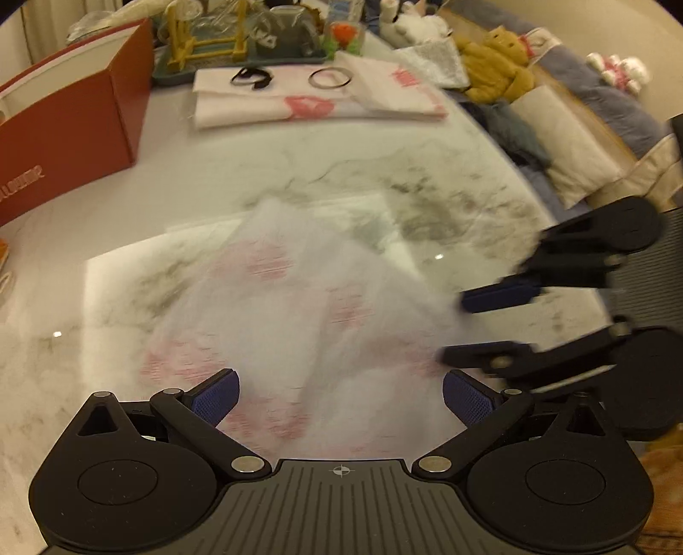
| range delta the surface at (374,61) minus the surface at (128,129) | 15.3 cm |
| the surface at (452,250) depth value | 23.5 cm |
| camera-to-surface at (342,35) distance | 36.6 cm |
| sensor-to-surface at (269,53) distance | 35.1 cm |
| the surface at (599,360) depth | 10.1 cm |
